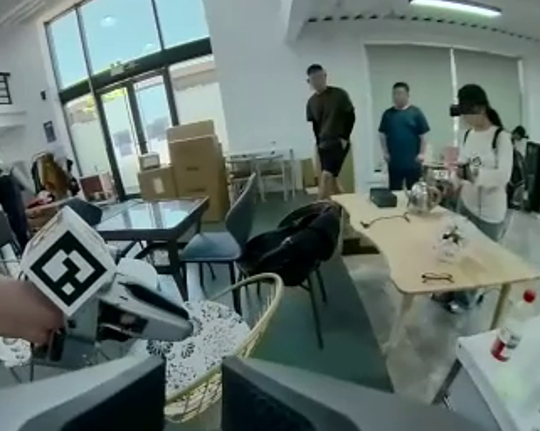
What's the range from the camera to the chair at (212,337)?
73.6 centimeters
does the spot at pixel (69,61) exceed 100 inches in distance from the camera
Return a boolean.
true
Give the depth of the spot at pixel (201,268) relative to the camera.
183.7 centimeters
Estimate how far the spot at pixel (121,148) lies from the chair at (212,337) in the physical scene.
518.6 centimeters
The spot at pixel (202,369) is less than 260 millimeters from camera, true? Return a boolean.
false
